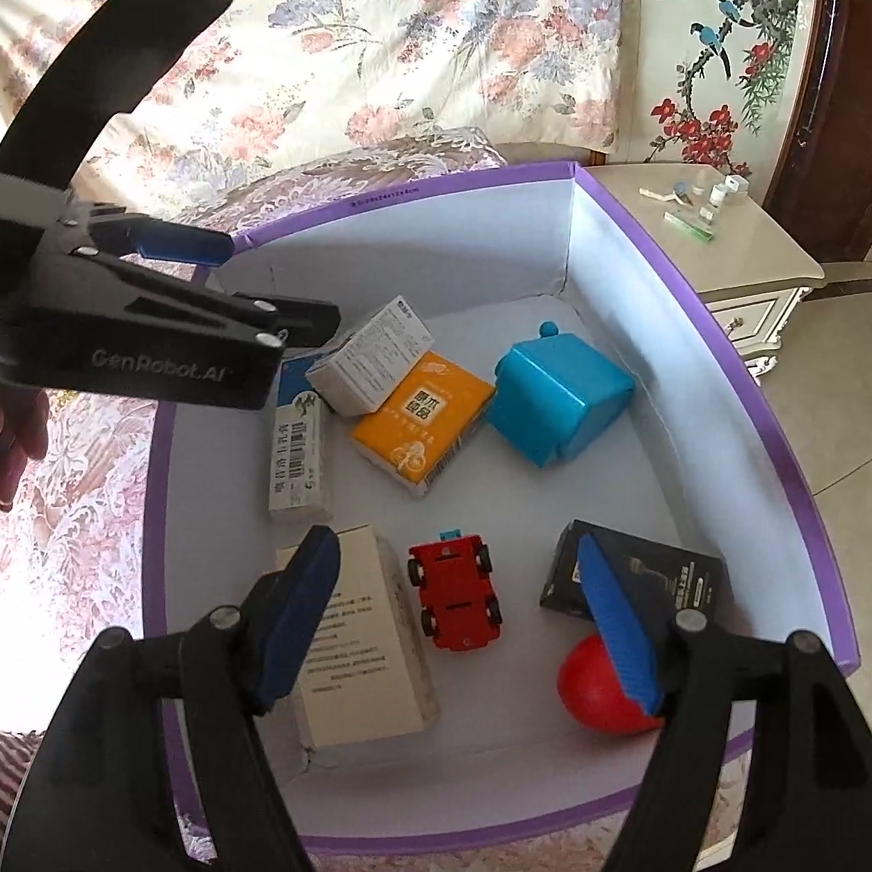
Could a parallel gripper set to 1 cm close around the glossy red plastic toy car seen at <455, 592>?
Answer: no
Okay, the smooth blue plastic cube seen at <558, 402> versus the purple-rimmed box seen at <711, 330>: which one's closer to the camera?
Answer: the purple-rimmed box
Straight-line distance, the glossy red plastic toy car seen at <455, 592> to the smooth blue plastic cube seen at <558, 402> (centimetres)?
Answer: 10.3 cm
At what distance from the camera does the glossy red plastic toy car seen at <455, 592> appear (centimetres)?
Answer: 18.0 cm
